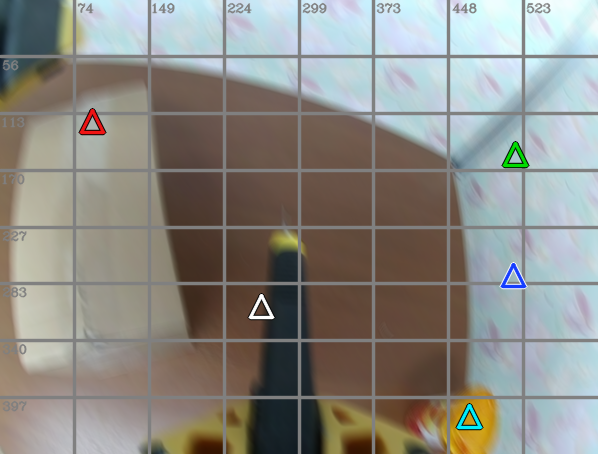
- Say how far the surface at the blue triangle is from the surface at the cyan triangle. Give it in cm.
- 30.3 centimeters
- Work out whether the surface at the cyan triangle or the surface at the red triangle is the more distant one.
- the surface at the cyan triangle
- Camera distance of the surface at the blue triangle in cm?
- 45.1 centimeters
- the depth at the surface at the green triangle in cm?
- 48.3 centimeters
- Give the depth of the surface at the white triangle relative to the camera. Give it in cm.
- 37.2 centimeters
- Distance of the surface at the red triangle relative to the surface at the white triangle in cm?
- 27.7 centimeters
